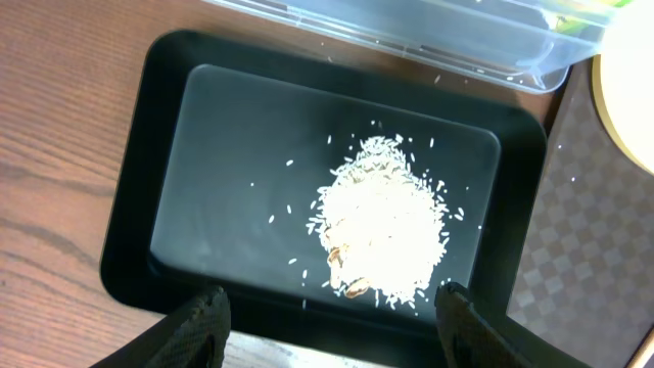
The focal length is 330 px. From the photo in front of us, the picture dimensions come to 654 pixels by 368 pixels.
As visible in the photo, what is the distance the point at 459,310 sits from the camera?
77 mm

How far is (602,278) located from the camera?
25.7cm

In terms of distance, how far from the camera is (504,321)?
0.069m

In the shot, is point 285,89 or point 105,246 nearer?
point 105,246

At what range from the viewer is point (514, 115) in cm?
22.3

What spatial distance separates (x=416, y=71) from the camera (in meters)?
0.254

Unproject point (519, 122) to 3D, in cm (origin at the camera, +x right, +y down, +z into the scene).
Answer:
(13.0, -4.3, 22.6)

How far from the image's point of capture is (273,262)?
255mm

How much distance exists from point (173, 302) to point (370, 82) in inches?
8.31

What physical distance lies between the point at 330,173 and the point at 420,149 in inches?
2.80

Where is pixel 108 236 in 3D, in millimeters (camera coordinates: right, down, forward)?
(-144, 34, 215)

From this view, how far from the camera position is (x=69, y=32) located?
0.256 meters

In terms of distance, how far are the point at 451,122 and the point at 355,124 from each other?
2.89 inches

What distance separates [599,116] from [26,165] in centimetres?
44.7

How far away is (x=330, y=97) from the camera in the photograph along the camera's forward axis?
25.3cm

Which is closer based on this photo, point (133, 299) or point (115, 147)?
point (133, 299)
